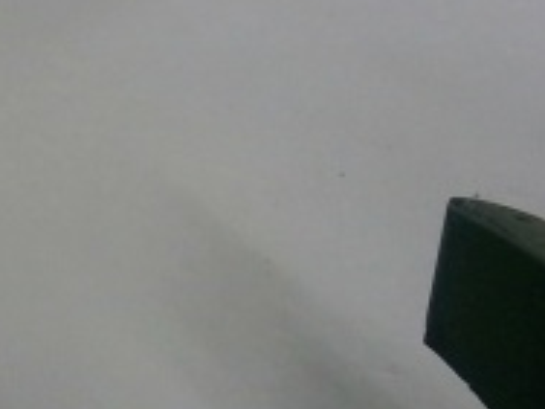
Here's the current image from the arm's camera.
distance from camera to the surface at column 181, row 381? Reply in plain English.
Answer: 14.9 cm or so.
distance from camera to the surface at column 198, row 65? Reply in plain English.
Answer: 20.6 cm or so.
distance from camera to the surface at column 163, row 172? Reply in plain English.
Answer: 18.4 cm or so.
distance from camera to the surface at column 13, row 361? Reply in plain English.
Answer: 15.6 cm or so.
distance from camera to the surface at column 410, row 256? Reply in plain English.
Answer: 16.1 cm or so.
